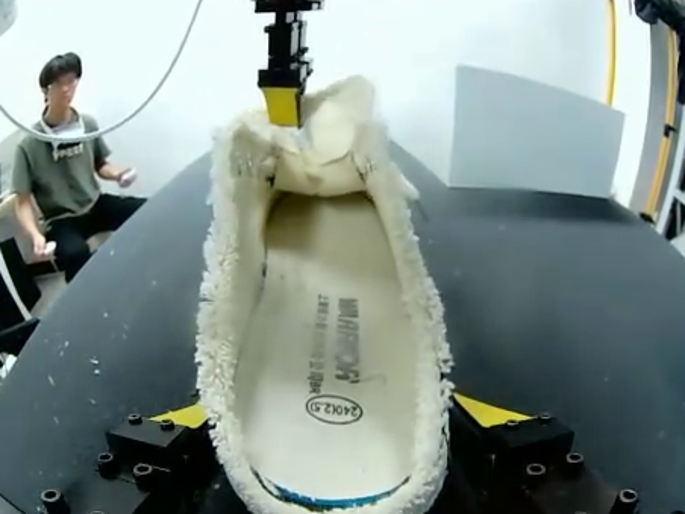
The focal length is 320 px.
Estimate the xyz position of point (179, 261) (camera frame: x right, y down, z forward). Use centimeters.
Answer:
(-12.7, 0.1, 22.8)

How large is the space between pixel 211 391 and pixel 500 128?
0.366 meters

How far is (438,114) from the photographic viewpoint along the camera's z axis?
13.39 inches

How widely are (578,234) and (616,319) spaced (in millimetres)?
129

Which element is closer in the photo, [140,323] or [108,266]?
[140,323]

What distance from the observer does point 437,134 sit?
354 millimetres

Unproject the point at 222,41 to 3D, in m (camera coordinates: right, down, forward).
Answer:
(-0.558, -1.032, 1.186)

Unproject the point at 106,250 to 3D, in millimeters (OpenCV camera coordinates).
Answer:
(-233, -12, 255)

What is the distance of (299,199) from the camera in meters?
0.199

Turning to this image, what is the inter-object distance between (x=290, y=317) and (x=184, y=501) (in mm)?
83

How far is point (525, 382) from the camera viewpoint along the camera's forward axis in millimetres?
125

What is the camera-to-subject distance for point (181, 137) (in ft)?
4.673

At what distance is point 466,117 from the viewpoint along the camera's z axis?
0.994 ft

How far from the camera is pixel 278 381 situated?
9.9 centimetres

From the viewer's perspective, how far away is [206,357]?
0.268 feet

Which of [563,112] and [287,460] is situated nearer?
[287,460]

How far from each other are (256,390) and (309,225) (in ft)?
0.350

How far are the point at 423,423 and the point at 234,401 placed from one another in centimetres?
5.5

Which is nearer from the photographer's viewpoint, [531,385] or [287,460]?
[287,460]

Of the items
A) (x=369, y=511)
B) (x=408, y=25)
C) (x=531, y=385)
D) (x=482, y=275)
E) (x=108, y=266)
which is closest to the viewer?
(x=369, y=511)

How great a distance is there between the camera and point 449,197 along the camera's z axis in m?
0.317

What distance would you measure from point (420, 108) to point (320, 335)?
0.378 metres

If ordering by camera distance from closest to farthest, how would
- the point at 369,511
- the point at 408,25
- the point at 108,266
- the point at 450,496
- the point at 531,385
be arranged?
the point at 369,511 < the point at 450,496 < the point at 531,385 < the point at 108,266 < the point at 408,25
